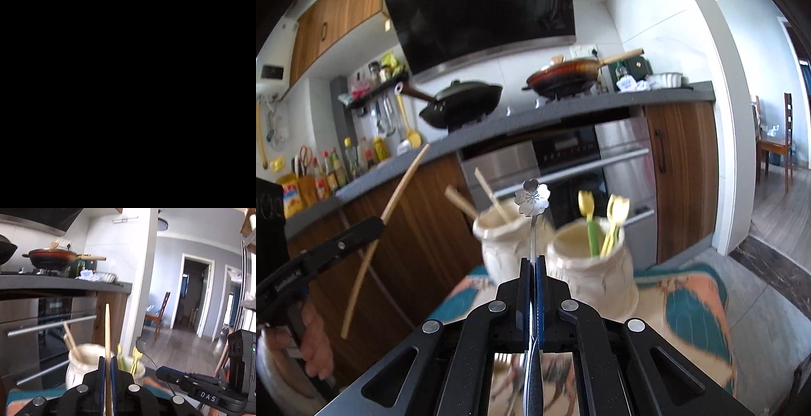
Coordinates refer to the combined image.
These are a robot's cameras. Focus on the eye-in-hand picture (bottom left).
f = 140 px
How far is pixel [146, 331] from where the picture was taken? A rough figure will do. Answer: Close to 293 centimetres.
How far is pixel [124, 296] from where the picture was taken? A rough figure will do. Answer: Close to 116 centimetres.
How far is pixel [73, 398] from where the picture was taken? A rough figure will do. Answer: Close to 6 centimetres.
